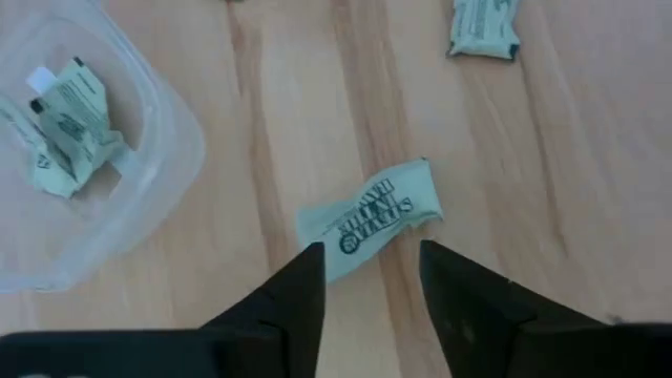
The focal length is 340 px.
- Does the light green Stevia packet @ (484,36) lie closer than 7 cm to the tips of the claw? Return a boolean.
- false
